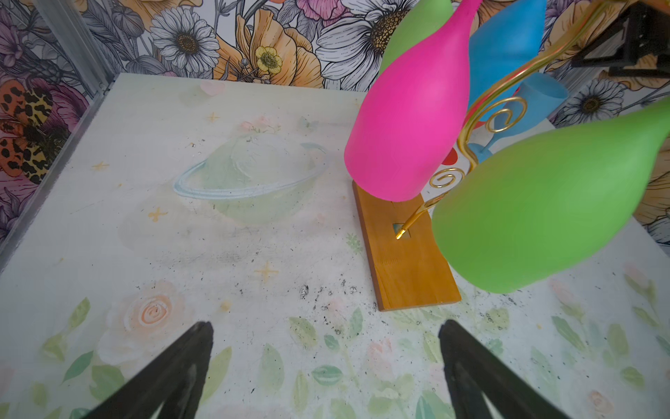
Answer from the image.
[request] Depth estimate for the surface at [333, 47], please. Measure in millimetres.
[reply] ~540 millimetres.
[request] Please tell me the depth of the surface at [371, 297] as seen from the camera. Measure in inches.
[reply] ~13.3 inches.
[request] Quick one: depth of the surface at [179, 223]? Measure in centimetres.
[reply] ~35.1 centimetres.
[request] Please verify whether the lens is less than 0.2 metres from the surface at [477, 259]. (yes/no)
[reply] Yes.
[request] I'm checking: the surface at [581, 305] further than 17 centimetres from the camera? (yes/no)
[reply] Yes.
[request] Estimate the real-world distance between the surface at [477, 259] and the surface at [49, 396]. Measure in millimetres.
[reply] ~416 millimetres.
